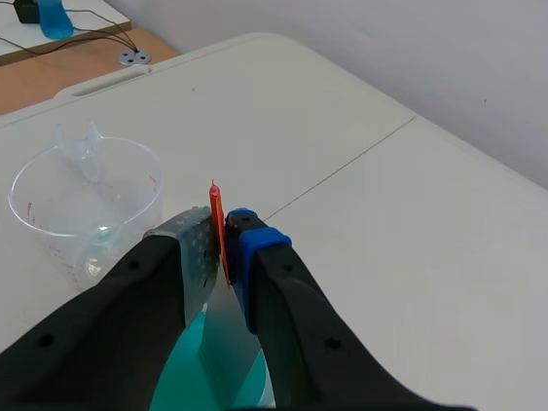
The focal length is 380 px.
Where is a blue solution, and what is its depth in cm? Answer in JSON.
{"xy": [185, 404], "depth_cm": 21.3}
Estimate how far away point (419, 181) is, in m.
0.409
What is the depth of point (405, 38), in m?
0.525
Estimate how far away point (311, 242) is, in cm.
34.3
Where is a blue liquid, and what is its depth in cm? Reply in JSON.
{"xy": [54, 21], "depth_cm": 87.2}
